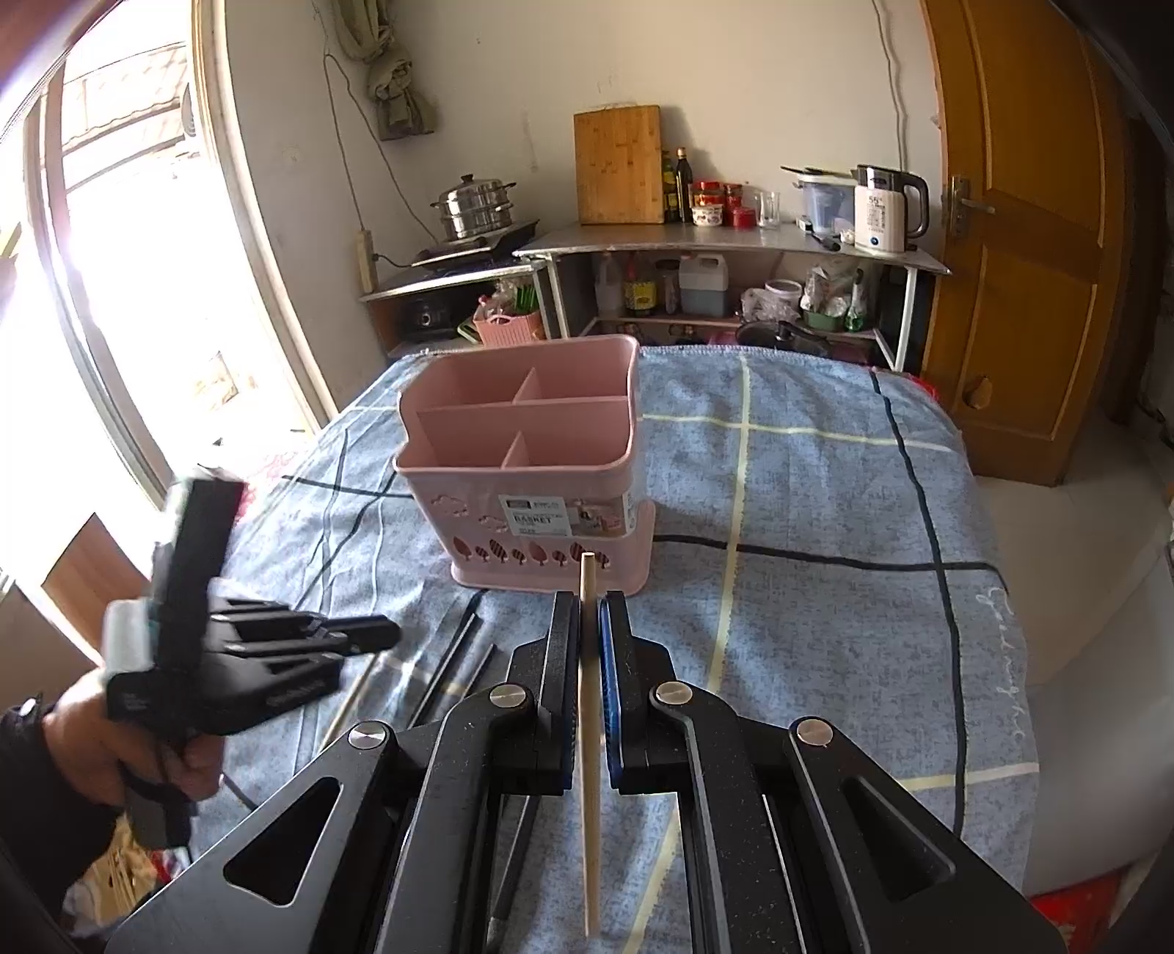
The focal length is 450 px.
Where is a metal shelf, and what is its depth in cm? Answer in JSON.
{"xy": [734, 246], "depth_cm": 97.1}
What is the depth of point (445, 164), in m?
1.384
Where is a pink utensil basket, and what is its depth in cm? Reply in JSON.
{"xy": [525, 470], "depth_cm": 23.7}
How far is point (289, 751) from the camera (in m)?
0.226
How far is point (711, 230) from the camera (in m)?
1.148
